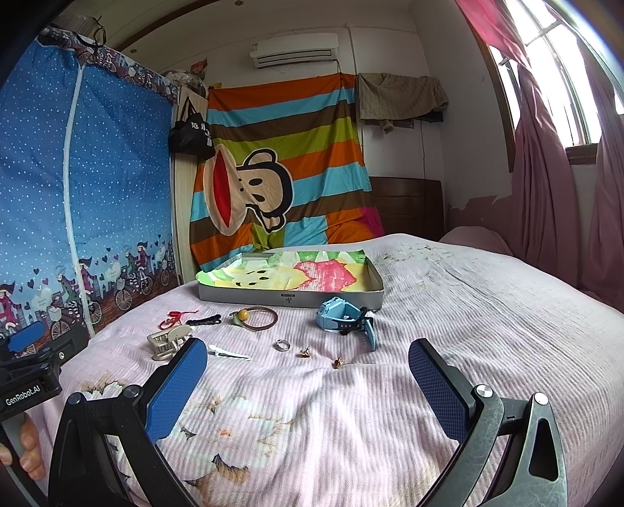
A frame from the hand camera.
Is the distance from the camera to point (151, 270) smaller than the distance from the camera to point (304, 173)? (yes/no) yes
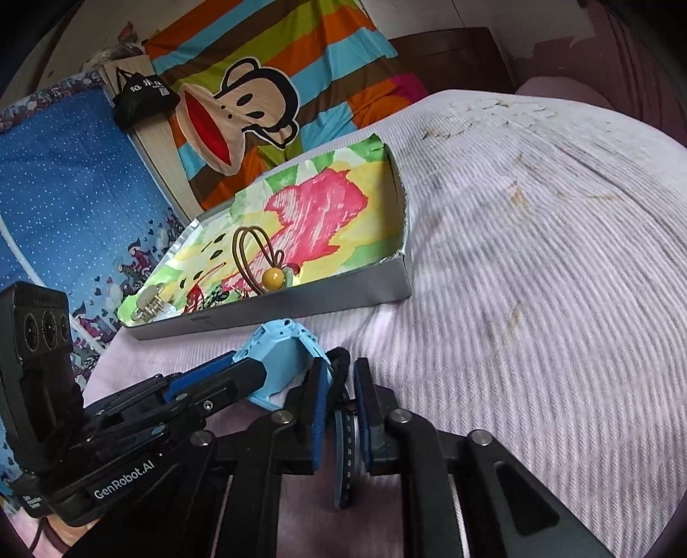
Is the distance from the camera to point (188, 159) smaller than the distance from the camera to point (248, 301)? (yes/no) no
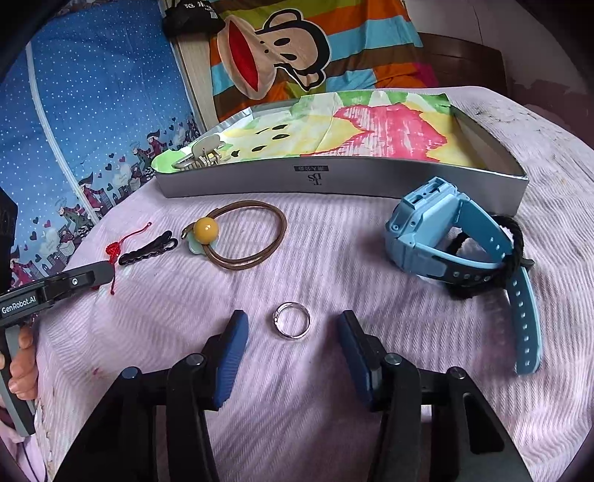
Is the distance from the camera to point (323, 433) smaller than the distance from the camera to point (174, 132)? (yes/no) yes
